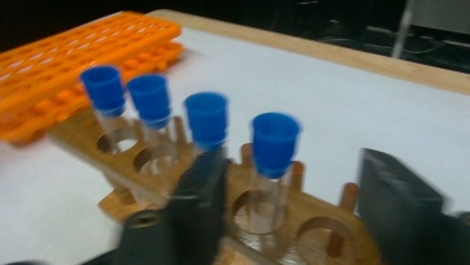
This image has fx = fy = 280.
Input: To pick up the blue cap seen at column 275, row 126, how wide is it across in centimeters? No need to be exact.
Output: 1 cm
Input: how far apart the orange rack seen at column 38, row 96 and the blue-capped tube seen at column 207, row 104
Give it in centimeters. No need to be exact.
Output: 26 cm
Input: Longest visible extent of the blue cap seen at column 275, row 126 in centimeters? No need to be exact.
Output: 2 cm
Input: As seen in the photo, which lies farther from the camera: the blue cap seen at column 275, row 126 or the orange rack seen at column 38, row 96?
Output: the orange rack
